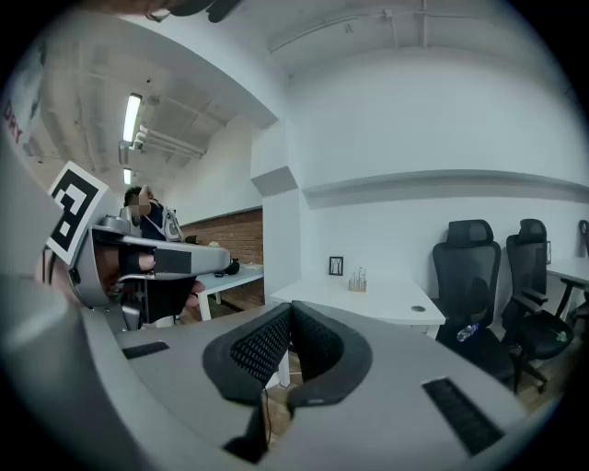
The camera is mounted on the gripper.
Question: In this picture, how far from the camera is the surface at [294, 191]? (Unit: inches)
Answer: 44.0

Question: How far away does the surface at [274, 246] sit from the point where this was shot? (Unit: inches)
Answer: 47.6

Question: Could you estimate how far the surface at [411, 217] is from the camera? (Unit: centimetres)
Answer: 82.4

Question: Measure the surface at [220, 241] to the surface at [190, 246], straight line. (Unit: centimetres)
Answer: 215.9

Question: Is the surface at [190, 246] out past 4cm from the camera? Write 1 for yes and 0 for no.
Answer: 1

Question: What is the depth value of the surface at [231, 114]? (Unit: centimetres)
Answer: 184.0

